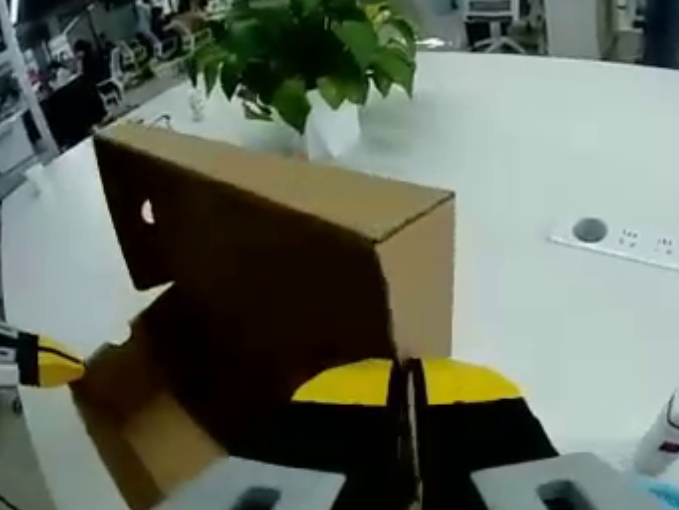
Q1. Is the camera more than 20 centimeters away from the surface at x=190, y=285?
A1. Yep

Q2. What is the distance between the camera and the surface at x=82, y=22? A rough figure will do.
A2. About 463 centimeters

Q3. Seen from the camera, which is farther off, the surface at x=486, y=238 or the surface at x=126, y=425?
A3. The surface at x=486, y=238

